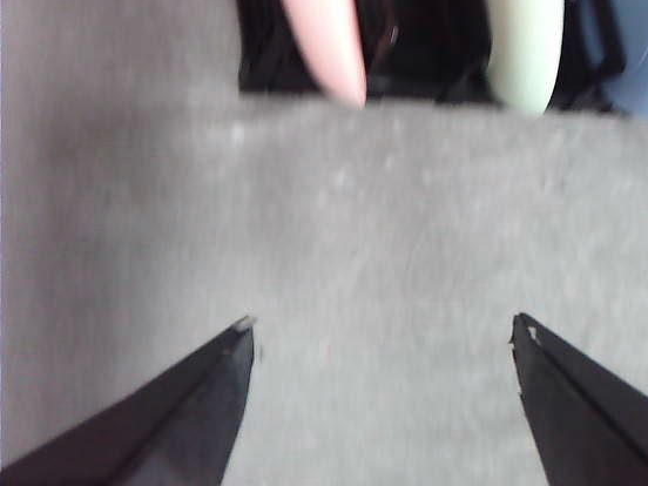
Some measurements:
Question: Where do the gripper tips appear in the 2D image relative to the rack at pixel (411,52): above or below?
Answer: In the 2D image, the gripper tips are below the rack at pixel (411,52).

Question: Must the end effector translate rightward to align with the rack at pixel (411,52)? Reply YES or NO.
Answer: YES

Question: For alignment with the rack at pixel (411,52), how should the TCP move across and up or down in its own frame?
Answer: It's 2.0 centimetres right and 3.6 centimetres up.

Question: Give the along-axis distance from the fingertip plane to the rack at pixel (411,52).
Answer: I'd say 33.7 centimetres.

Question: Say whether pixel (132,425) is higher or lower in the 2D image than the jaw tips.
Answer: Pixel (132,425) is lower in the 2D image.

